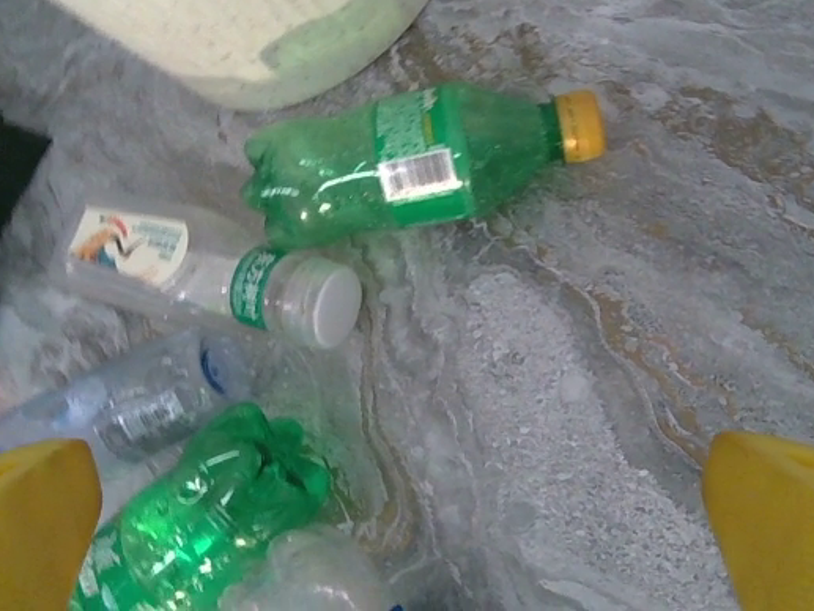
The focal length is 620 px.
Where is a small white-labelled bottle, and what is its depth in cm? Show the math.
Position in the image: (167, 260)
Endpoints: (199, 323), (220, 215)
Size in the image = sqrt((220 - 199)^2 + (323 - 215)^2) = 110 px
Real size ≈ 5.2 cm
Distance from the camera = focal length * real size / size in the image = 620 * 5.2 / 110 = 29.3 cm
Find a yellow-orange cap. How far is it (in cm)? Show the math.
Position in the image: (584, 137)
Endpoints: (576, 92), (586, 159)
Size in the image = sqrt((586 - 576)^2 + (159 - 92)^2) = 68 px
Real size ≈ 2.8 cm
Distance from the camera = focal length * real size / size in the image = 620 * 2.8 / 68 = 25.5 cm
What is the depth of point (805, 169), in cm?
24.1
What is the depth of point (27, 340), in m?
0.399
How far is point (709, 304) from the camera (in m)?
0.239
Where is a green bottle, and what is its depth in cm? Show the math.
Position in the image: (433, 155)
Endpoints: (244, 189), (602, 126)
Size in the image = sqrt((602 - 244)^2 + (189 - 126)^2) = 364 px
Real size ≈ 15.8 cm
Distance from the camera = focal length * real size / size in the image = 620 * 15.8 / 364 = 26.9 cm
